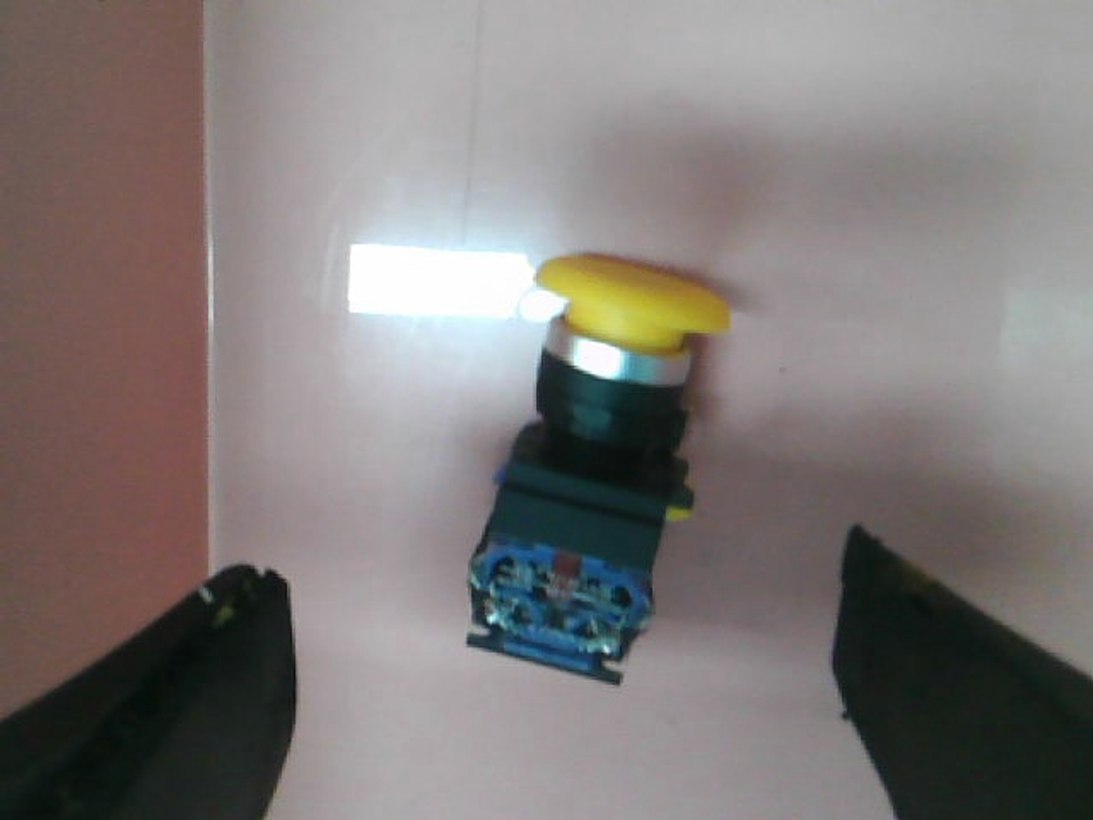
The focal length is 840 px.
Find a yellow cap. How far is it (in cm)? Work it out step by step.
Pixel: (632, 306)
Edge pixels: (537, 280), (723, 331)
Apparent size = sqrt((723 - 537)^2 + (331 - 280)^2) = 193 px
Actual size ≈ 3.6 cm
Depth = focal length * actual size / apparent size = 840 * 3.6 / 193 = 15.7 cm
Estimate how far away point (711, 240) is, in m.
0.18
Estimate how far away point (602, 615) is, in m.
0.16
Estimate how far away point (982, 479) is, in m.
0.19
